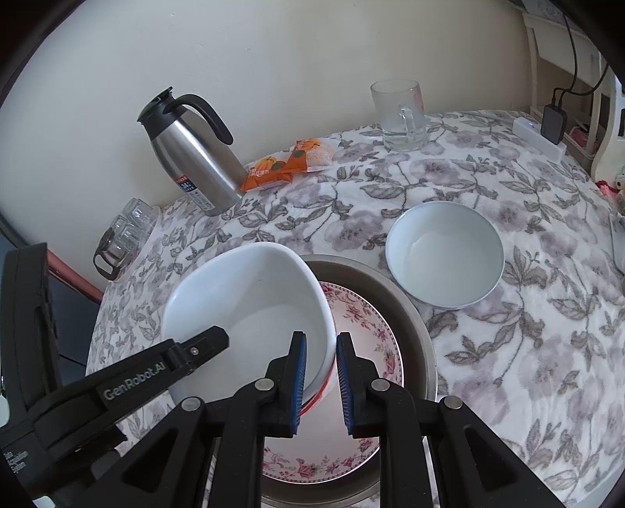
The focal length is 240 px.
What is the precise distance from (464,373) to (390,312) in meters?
0.100

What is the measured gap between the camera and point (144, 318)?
0.389 m

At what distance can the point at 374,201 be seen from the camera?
31.2 cm

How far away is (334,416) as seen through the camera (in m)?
0.178

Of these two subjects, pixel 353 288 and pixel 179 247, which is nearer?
pixel 353 288

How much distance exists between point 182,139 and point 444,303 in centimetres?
45.5

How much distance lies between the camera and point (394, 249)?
216mm

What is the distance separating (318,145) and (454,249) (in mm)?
285

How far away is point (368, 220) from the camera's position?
11.89 inches

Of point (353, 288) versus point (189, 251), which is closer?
point (353, 288)

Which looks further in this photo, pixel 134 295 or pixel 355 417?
pixel 134 295

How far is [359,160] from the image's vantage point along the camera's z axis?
1.213 ft

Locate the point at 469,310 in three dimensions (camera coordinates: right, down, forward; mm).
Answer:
(152, 34, 203)

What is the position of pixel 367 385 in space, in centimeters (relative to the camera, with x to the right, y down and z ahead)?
(1.8, 3.9, 7.8)

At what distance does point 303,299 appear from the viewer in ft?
0.492

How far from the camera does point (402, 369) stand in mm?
153

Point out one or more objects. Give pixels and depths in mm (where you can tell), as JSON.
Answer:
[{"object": "pan", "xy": [413, 312], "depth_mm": 168}, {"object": "floral-clothed table", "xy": [508, 352], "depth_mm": 167}, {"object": "steel thermos jug", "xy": [195, 156], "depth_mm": 349}, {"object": "floral plate", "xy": [371, 335], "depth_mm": 192}, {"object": "glass mug", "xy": [402, 117]}]

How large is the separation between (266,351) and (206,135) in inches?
15.37
